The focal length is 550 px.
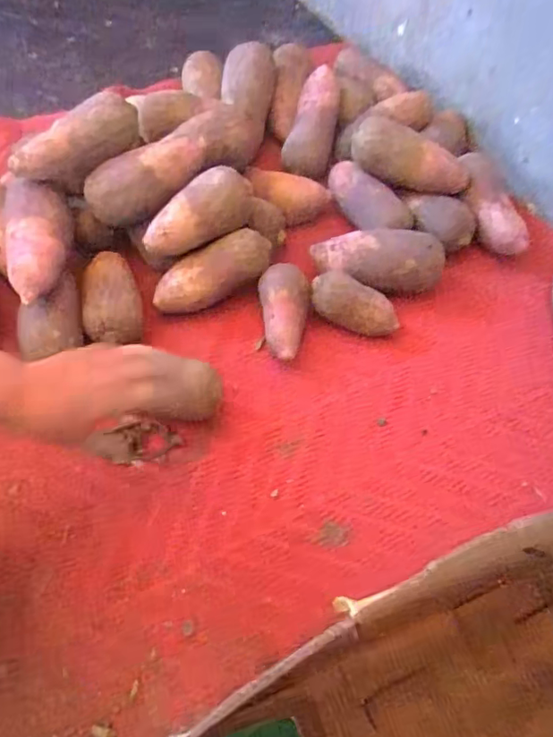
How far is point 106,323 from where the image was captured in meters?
0.627

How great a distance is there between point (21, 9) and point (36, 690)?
102.5cm

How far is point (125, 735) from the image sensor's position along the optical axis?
1.566 feet

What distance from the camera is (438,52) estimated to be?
0.822 m

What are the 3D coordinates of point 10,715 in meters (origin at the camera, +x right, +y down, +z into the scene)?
(-0.229, 0.299, 0.471)

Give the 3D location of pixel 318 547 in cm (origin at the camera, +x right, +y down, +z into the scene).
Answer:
(4.3, 18.4, 56.1)

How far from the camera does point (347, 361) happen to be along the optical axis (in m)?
0.668

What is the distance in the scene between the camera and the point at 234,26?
1.031m

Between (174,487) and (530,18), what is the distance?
72.7cm

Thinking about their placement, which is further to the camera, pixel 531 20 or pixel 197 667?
pixel 531 20

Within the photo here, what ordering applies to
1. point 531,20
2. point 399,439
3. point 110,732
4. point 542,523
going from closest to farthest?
point 110,732, point 542,523, point 399,439, point 531,20

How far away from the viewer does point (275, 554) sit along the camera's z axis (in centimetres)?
55.9

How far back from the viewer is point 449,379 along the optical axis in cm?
66.7

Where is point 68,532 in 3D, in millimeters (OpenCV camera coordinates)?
(-214, 169, 565)

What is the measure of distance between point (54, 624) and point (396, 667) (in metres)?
0.323

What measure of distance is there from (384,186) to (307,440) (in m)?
0.362

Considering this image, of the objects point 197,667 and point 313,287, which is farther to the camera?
point 313,287

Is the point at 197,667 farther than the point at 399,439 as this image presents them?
No

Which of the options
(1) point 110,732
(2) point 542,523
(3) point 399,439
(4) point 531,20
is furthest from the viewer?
(4) point 531,20

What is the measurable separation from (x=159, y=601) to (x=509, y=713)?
0.333 m

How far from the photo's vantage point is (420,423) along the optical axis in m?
0.630

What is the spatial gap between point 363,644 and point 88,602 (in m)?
0.267

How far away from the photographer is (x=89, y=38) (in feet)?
3.062
